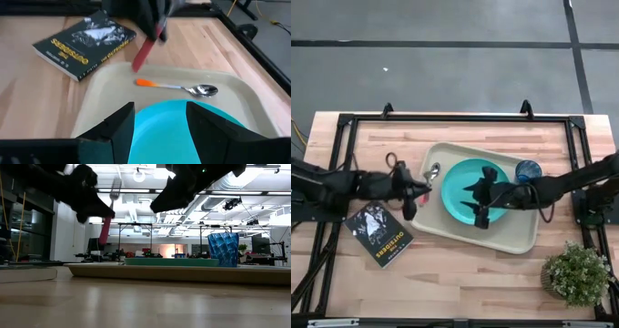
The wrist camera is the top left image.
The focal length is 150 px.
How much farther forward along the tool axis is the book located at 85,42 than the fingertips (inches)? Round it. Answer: about 11 in
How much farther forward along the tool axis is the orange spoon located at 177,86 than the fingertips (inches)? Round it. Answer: about 8 in
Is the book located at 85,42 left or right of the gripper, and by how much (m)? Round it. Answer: left 0.17 m
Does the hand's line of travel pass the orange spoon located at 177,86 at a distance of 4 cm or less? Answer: no
